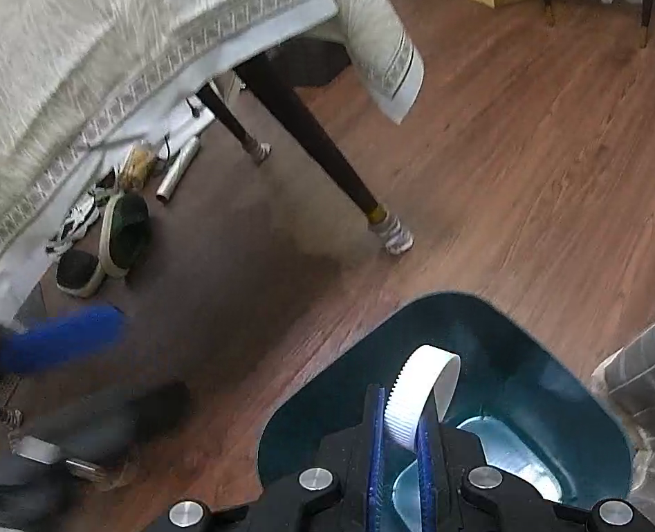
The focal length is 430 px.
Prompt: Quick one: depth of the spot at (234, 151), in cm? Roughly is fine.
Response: Approximately 119cm

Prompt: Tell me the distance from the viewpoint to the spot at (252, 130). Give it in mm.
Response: Approximately 1218mm

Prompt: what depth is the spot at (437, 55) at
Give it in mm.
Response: Approximately 1088mm

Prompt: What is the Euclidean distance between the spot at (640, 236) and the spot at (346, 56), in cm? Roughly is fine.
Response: Approximately 102cm

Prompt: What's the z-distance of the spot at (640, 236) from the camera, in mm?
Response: Approximately 542mm

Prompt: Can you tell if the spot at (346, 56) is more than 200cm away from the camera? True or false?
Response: False

